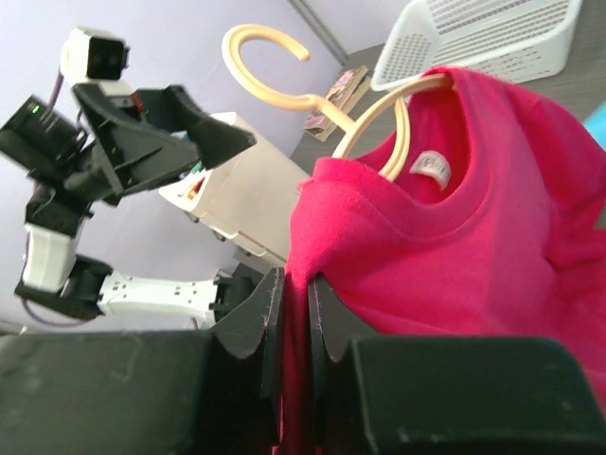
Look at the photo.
### At what distance from the camera does point (400, 82) appear? [mm]
672 millimeters

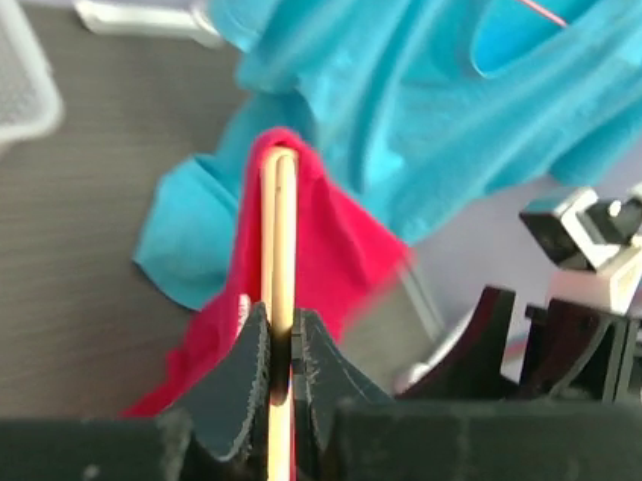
### At what distance from the camera does point (392, 352) appear? [mm]
744 millimeters

